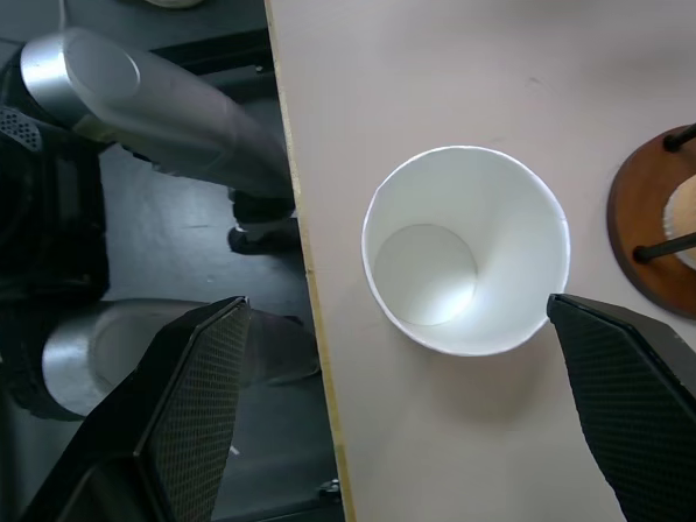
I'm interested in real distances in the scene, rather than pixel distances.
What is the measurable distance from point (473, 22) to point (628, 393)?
255mm

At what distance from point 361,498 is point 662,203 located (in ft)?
0.73

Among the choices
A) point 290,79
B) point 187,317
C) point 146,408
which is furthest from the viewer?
point 290,79

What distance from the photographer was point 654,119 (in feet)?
0.86

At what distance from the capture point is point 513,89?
263 millimetres

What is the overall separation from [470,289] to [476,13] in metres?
0.16

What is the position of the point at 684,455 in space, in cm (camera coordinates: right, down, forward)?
(4.5, 2.6, 6.1)

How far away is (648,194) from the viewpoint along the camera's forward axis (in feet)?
0.81

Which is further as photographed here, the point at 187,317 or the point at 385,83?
the point at 385,83

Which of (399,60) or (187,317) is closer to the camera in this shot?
(187,317)

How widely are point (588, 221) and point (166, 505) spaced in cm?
25.3

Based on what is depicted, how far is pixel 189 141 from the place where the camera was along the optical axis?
428 millimetres

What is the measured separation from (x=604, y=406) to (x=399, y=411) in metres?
0.16

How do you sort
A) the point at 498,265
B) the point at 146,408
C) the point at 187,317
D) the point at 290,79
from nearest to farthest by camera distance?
1. the point at 146,408
2. the point at 187,317
3. the point at 498,265
4. the point at 290,79

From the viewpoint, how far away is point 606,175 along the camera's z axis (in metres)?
0.26

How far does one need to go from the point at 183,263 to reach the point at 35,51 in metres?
0.67

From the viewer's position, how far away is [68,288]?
348 mm

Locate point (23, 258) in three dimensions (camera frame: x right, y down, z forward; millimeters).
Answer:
(-219, -2, 310)

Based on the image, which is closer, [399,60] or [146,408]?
[146,408]

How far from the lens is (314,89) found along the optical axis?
0.862ft

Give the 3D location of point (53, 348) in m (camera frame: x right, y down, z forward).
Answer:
(-0.211, 0.063, 0.327)

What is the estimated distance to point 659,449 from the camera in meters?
0.07

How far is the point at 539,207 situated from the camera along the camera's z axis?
17.0 centimetres
